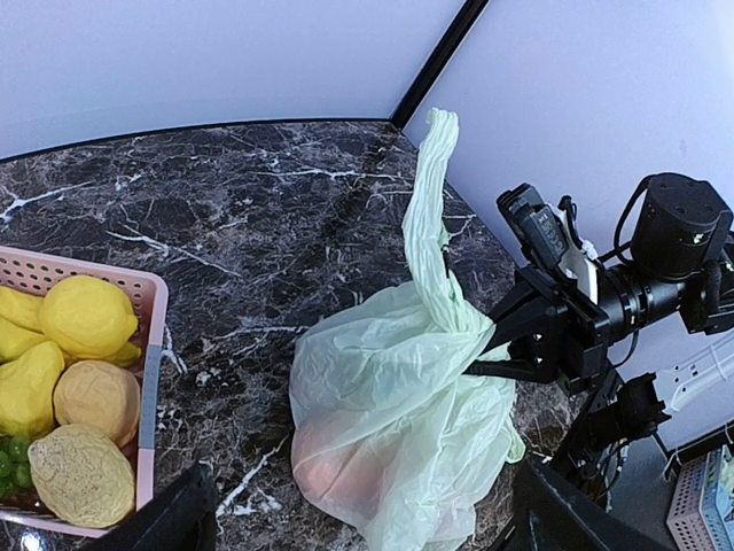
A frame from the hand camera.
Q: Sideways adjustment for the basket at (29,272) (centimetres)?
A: Left by 29.0 cm.
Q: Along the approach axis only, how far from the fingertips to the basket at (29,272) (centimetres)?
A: 17.6 cm.
